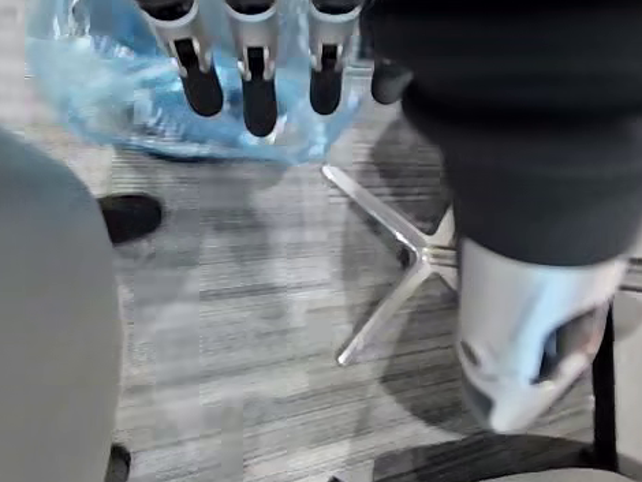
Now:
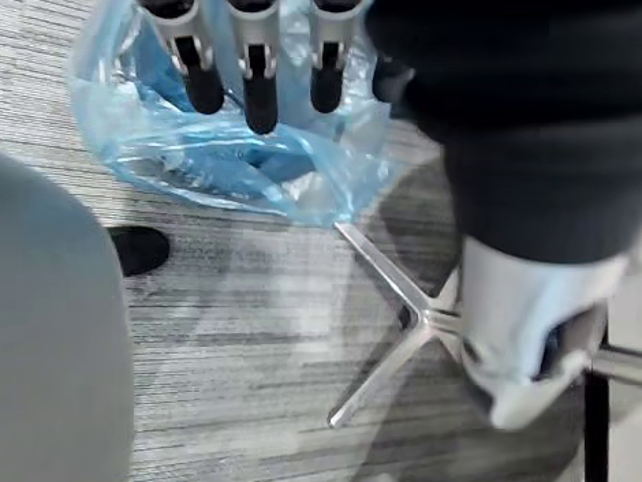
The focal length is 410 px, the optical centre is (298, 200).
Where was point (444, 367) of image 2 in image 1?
[446, 301]
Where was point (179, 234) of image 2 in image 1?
[170, 197]
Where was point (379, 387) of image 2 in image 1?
[383, 325]
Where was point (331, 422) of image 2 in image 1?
[339, 361]
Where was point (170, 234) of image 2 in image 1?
[160, 198]
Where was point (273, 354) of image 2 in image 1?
[276, 303]
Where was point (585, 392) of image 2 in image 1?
hidden
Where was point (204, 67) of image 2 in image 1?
on the gripper
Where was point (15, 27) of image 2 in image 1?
out of view
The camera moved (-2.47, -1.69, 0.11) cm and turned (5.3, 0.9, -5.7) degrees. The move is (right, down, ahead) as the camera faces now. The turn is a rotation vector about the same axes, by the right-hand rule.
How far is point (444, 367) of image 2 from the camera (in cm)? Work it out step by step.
Match in image 1: (446, 301)
Lens distortion: small
Corrected for the turn = (446, 301) rotated by (-5.3, -0.9, 5.7) degrees = (430, 356)
Disparity in x = 430 - 444 = -14 px
Pixels from centre = 430 - 298 = 132 px
Depth = (focal length * move right - pixels from centre * move ahead) / disparity = (410 * (-2.47) - 132 * 0.11) / (-14) = (-1012.7 - 14.52) / (-14) = -1027.22 / (-14) = 73.4 cm
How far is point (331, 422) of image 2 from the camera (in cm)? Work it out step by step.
Match in image 1: (339, 361)
Lens distortion: small
Corrected for the turn = (339, 361) rotated by (-5.3, -0.9, 5.7) degrees = (315, 409)
Disparity in x = 315 - 331 = -16 px
Pixels from centre = 315 - 298 = 17 px
Depth = (focal length * move right - pixels from centre * move ahead) / disparity = (410 * (-2.47) - 17 * 0.11) / (-16) = (-1012.7 - 1.87) / (-16) = -1014.57 / (-16) = 63.4 cm
